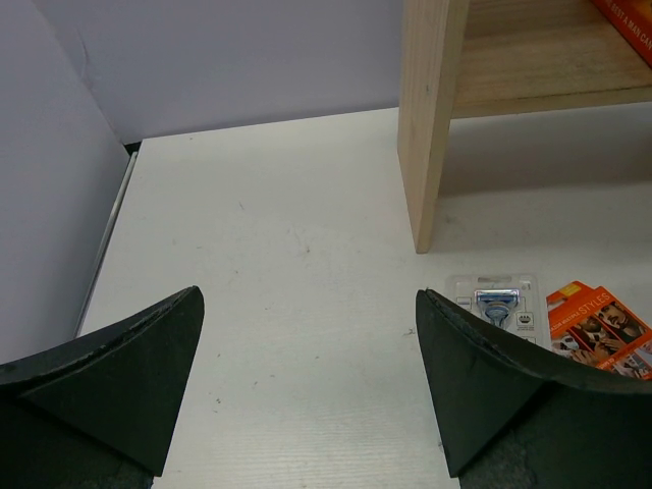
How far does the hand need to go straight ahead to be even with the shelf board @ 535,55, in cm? The shelf board @ 535,55: 29.1 cm.
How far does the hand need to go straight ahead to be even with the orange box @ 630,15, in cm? The orange box @ 630,15: 31.1 cm.
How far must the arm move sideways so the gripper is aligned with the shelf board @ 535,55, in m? It comes to 0.195 m to the right.
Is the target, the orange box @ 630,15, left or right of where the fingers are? Pretty sure it's right.
